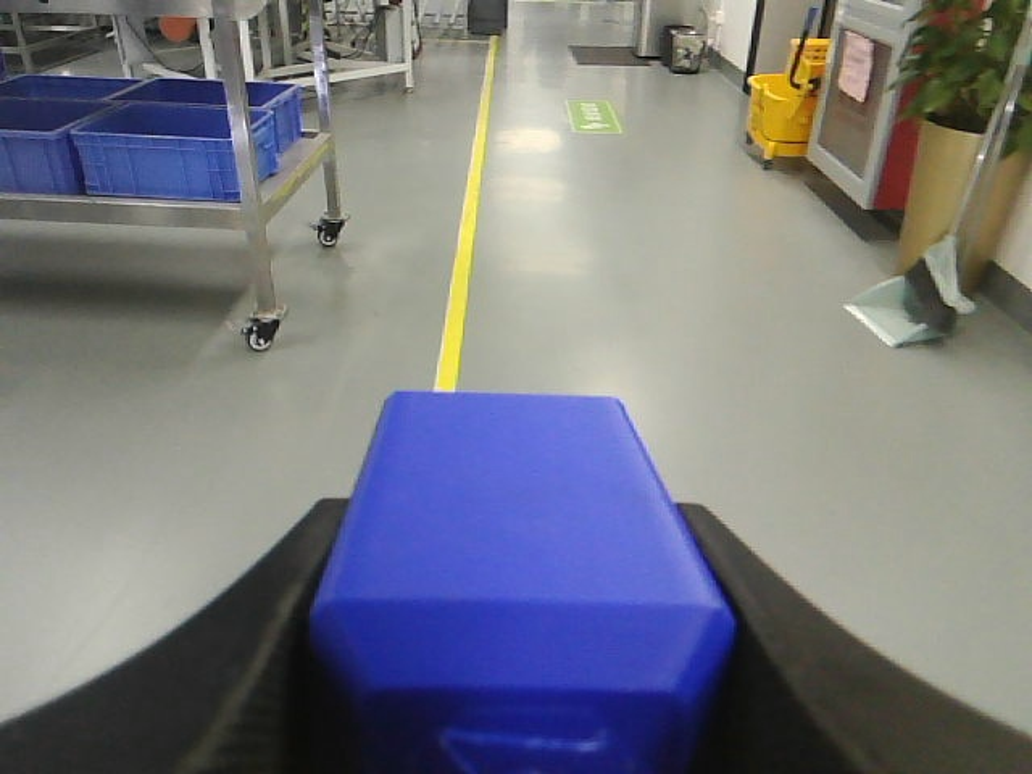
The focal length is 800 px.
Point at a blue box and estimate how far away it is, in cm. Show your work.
Position in the image: (521, 613)
Edge pixels: (321, 583), (715, 583)
Size in pixels = 715 − 321 = 394 px
True size ≈ 4.5 cm
Distance = focal length × true size / size in pixels = 800 × 4.5 / 394 = 9.1 cm
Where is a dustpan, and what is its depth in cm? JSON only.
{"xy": [879, 307], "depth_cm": 242.7}
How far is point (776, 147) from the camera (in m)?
3.60
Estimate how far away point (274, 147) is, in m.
2.17
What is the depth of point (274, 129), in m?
2.19
